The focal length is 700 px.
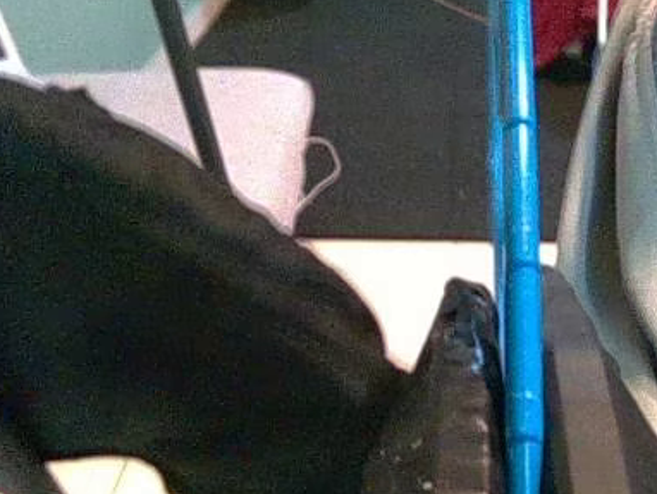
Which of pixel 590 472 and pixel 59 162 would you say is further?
pixel 59 162

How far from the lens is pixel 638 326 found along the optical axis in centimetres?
14.0

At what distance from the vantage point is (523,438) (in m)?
0.068

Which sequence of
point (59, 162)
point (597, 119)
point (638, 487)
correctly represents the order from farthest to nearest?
1. point (59, 162)
2. point (597, 119)
3. point (638, 487)

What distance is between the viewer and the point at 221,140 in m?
0.905

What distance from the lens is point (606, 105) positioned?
0.472 feet

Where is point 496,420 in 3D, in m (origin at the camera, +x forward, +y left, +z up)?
(0.071, -0.017, -0.018)

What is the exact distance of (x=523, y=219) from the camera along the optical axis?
0.076m

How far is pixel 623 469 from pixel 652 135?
0.092 metres

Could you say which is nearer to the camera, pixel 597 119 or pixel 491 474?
pixel 491 474

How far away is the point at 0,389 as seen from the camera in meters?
0.270

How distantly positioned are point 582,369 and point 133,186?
6.06 inches

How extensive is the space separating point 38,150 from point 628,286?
6.23 inches

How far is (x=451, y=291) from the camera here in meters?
0.087

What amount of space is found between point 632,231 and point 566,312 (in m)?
0.068

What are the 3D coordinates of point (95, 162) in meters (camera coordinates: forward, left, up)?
(0.201, 0.063, 0.024)

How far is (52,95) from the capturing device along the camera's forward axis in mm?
213
